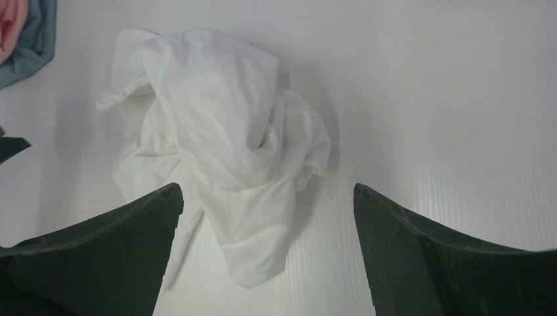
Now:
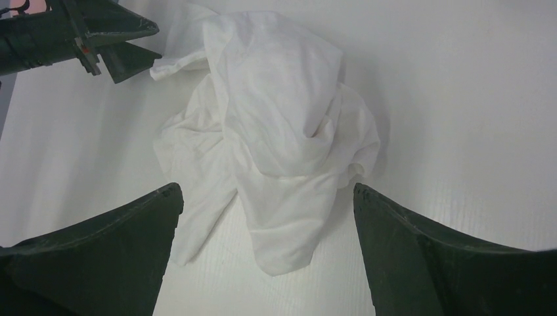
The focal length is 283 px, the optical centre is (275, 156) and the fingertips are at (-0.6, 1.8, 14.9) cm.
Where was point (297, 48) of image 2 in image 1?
[232, 62]
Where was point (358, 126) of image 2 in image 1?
[305, 129]
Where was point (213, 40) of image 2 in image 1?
[152, 64]
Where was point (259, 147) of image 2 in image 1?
[213, 164]
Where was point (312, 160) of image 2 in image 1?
[263, 170]
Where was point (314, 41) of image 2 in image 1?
[249, 52]
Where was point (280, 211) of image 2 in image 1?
[245, 223]
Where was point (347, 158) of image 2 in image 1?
[299, 162]
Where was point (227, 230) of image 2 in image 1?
[200, 250]
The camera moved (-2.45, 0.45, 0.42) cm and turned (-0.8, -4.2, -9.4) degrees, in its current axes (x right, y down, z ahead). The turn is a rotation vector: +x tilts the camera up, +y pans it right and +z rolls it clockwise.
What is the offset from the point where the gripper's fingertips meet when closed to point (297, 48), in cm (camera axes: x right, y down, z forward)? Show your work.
Same point in image 1: (232, 62)
Lens distortion: small
With the camera's turn undone = (232, 62) rotated by (0.8, 4.2, 9.4) degrees = (269, 54)
Parallax in x = 269 - 297 = -28 px
Pixels from centre = 269 - 275 = -6 px
Depth = (focal length * move right - pixels from centre * move ahead) / parallax = (283 * (-2.45) - (-6) * 0.42) / (-28) = (-693.35 - (-2.52)) / (-28) = -690.83 / (-28) = 24.7 cm
Right of the camera = (x - centre x) * depth / focal length = (297 - 275) * 24.7 / 283 = 1.9 cm
Down from the camera = (y - centre y) * depth / focal length = (48 - 156) * 24.7 / 283 = -9.4 cm
From the fingertips = (right, down, depth) - fingertips = (1.9, -9.4, 24.7) - (-0.6, 1.8, 14.9) = (2.5, -11.2, 9.8) cm
Would the fingertips close on that exact spot? no
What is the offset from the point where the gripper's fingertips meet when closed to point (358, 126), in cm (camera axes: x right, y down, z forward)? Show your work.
Same point in image 1: (305, 129)
Lens distortion: small
With the camera's turn undone = (305, 129) rotated by (0.8, 4.2, 9.4) degrees = (331, 132)
Parallax in x = 331 - 358 = -27 px
Pixels from centre = 331 - 275 = 56 px
Depth = (focal length * move right - pixels from centre * move ahead) / parallax = (283 * (-2.45) - 56 * 0.42) / (-27) = (-693.35 - 23.52) / (-27) = -716.87 / (-27) = 26.6 cm
Right of the camera = (x - centre x) * depth / focal length = (358 - 275) * 26.6 / 283 = 7.8 cm
Down from the camera = (y - centre y) * depth / focal length = (126 - 156) * 26.6 / 283 = -2.8 cm
From the fingertips = (right, down, depth) - fingertips = (7.8, -2.8, 26.6) - (-0.6, 1.8, 14.9) = (8.4, -4.6, 11.7) cm
Would the fingertips close on that exact spot? no
